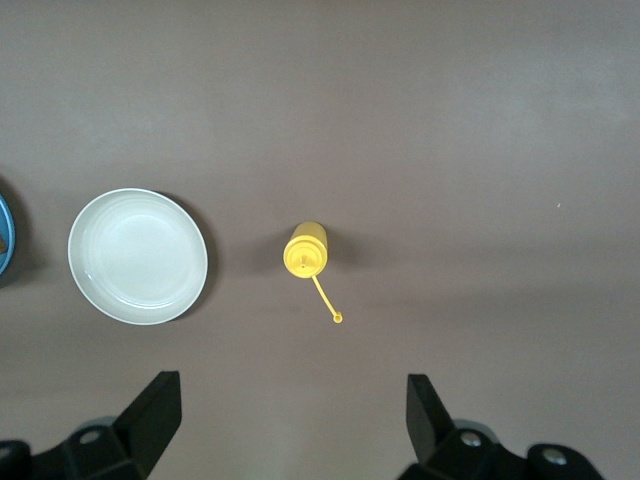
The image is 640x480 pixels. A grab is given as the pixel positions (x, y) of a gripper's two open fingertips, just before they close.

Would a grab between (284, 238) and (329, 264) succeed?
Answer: Yes

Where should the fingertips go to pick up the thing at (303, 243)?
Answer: [[277, 244], [335, 260]]

